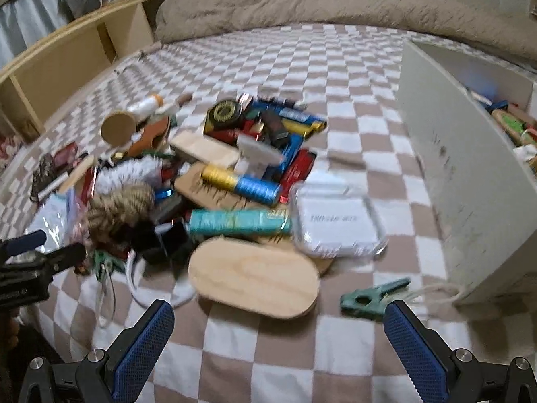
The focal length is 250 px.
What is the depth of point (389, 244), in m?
0.19
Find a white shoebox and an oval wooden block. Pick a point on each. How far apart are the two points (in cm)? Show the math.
White shoebox: pixel (462, 154), depth ≈ 14.2 cm
Oval wooden block: pixel (269, 281), depth ≈ 15.6 cm
Offset across the image ≈ 16.8 cm
Depth offset = 15.6 − 14.2 = 1.4 cm
Total distance = √(offset across the image² + depth offset²) = √(16.8² + 1.4²) = 16.9 cm
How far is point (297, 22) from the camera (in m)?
0.71
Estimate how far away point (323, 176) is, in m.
0.24
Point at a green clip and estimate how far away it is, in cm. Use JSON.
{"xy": [361, 303], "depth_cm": 15.8}
